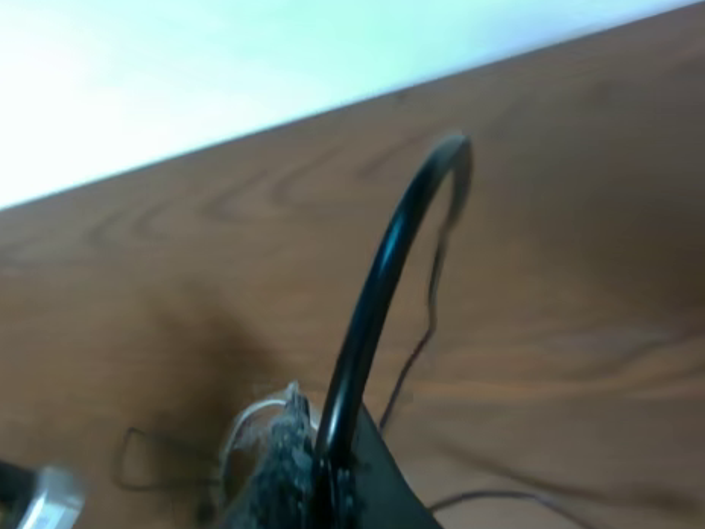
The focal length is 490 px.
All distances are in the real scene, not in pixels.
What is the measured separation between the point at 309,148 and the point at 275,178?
52mm

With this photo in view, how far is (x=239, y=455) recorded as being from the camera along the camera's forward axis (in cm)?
44.5

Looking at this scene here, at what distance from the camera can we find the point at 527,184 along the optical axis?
455mm

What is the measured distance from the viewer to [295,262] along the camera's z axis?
0.511 metres

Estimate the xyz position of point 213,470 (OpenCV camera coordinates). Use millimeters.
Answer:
(-129, 191, 447)

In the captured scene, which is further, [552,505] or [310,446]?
[552,505]

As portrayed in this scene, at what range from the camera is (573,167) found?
0.446m

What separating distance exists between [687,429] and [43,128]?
0.752m

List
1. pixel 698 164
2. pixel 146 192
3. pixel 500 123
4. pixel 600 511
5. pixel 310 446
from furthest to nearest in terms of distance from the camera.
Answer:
pixel 146 192 > pixel 500 123 > pixel 698 164 > pixel 600 511 > pixel 310 446

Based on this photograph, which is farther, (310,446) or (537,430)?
(537,430)

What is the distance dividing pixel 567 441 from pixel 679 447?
0.066 meters

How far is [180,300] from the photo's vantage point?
0.546 metres

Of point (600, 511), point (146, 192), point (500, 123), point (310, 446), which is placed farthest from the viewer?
point (146, 192)

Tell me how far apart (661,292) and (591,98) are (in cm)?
19.4

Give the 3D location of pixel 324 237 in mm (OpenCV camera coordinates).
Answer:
(-30, -28, 511)

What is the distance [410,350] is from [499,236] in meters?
0.127

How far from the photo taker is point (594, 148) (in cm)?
44.7

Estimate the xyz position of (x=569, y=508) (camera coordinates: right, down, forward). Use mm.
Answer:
(146, 166, 348)

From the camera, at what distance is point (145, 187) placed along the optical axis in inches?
25.64

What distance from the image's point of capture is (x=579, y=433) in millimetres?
363

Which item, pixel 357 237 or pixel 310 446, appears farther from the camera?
pixel 357 237

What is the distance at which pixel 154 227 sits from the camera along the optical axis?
613 millimetres

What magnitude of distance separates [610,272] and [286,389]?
28.9cm
